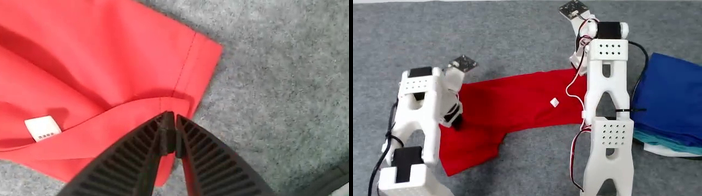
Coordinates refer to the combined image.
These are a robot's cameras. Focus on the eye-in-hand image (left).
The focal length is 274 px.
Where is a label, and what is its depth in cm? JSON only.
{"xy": [43, 127], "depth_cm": 16.1}
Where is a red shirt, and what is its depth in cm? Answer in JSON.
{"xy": [84, 64], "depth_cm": 15.5}
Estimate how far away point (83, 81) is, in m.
0.160
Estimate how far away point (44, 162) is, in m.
0.167
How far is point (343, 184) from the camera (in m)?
0.194
